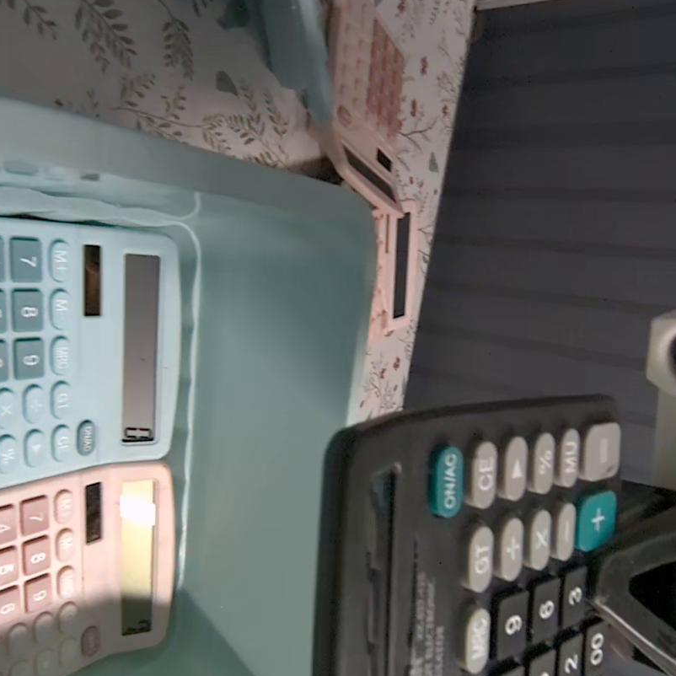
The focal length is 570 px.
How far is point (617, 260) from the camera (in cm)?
63.7
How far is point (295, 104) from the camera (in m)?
0.42
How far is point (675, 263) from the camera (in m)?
0.61
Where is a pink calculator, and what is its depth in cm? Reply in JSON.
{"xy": [61, 548], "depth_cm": 30.4}
